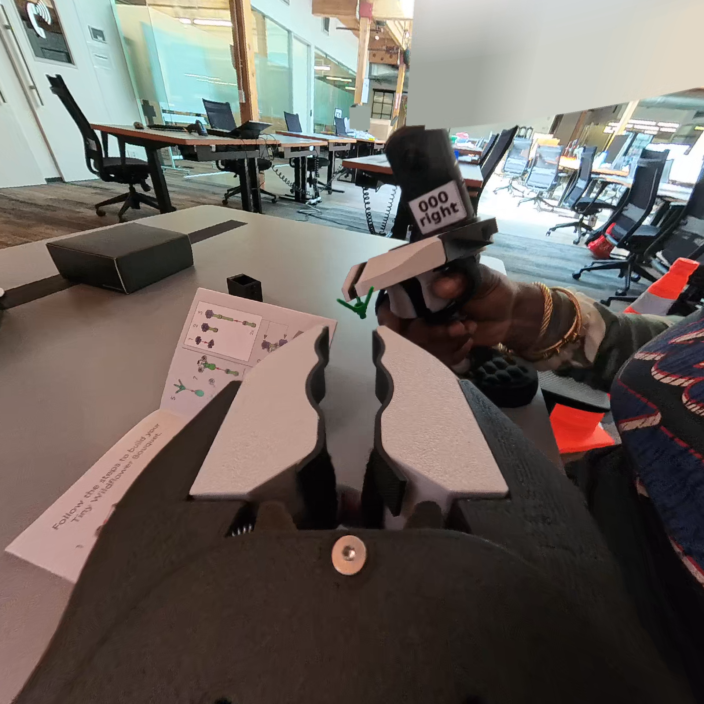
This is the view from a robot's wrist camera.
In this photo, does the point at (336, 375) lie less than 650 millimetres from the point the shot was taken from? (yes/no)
yes
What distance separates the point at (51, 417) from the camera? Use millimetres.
It's 218 millimetres away.
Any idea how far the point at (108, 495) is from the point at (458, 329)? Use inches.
About 9.6 inches, straight-line.
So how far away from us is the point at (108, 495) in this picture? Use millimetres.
179 millimetres, roughly.
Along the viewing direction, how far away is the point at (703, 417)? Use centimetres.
It's roughly 13.9 centimetres from the lens.
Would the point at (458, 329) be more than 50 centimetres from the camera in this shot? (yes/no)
no
